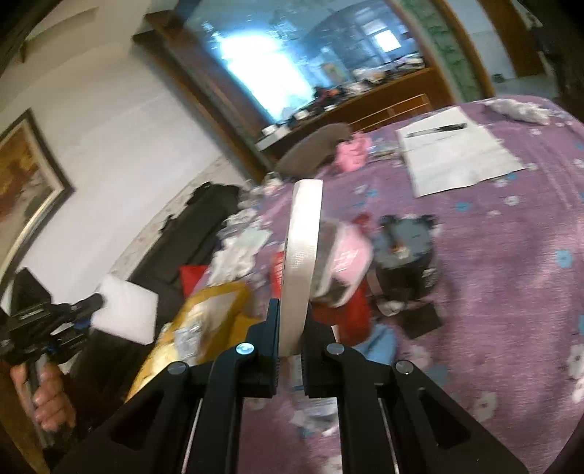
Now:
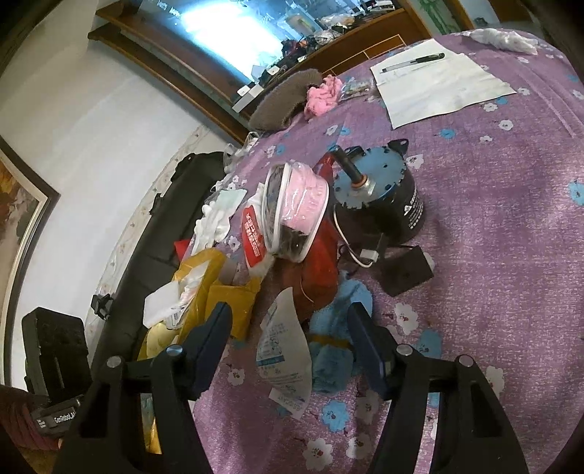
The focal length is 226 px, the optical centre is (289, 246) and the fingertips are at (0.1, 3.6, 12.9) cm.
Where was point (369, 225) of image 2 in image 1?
[396, 282]
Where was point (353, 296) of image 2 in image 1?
[381, 338]
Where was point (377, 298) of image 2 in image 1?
[399, 340]
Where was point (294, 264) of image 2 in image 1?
[329, 308]
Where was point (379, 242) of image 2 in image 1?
[403, 296]
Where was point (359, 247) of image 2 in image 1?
[387, 298]
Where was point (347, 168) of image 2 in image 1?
[387, 235]
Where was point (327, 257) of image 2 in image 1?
[362, 305]
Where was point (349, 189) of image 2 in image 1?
[385, 252]
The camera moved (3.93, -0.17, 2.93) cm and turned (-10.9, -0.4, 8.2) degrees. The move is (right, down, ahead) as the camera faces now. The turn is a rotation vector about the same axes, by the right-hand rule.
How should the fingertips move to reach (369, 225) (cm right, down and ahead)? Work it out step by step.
In image 1: (396, 282)
Lens distortion: too large to triangulate
Estimated depth: about 14.5 cm
Right of the camera: about 5.4 cm
Down from the camera: about -1.4 cm
Offset = (right, down, depth) - fingertips = (5.4, -1.4, 14.5) - (0.1, 3.6, 12.9) = (5.3, -5.0, 1.6) cm
Is that point where the fingertips would close? no
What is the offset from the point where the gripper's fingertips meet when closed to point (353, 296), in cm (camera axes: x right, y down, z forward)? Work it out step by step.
In image 1: (381, 338)
Lens distortion: too large to triangulate
Estimated depth: about 13.1 cm
Right of the camera: about 3.9 cm
Down from the camera: about 3.1 cm
Offset = (right, down, depth) - fingertips = (3.9, 3.1, 13.1) - (0.1, 3.6, 12.9) = (3.8, -0.5, 0.2) cm
Is that point where the fingertips would close? maybe
